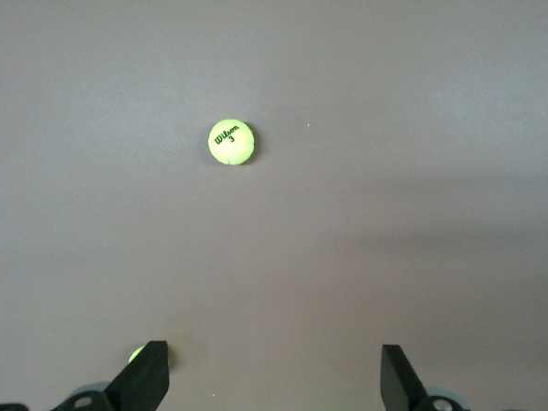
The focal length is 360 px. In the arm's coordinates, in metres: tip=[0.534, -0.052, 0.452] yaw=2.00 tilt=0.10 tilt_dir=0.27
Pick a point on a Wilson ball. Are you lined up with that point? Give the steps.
Wilson ball: pixel (230, 142)
Going straight down, the gripper lands at: (295, 215)
Gap right in the picture ~ -0.092 m
Gap up in the picture ~ 0.119 m
Picture right, in the arm's axes = (cos(yaw), sin(yaw)) = (cos(2.00), sin(2.00)) = (-0.416, 0.909)
Picture up, in the arm's axes = (-sin(yaw), cos(yaw)) = (-0.909, -0.416)
Move = gap right * picture right + gap up * picture up = -0.092 * (-0.416, 0.909) + 0.119 * (-0.909, -0.416) = (-0.070, -0.133) m
New position = tip + move = (0.534, -0.052) + (-0.070, -0.133) = (0.464, -0.185) m
Length of the move = sqrt((-0.070)**2 + (-0.133)**2) = 0.150 m
Lined up (within 0.02 m)? 0.150 >= 0.02, so no
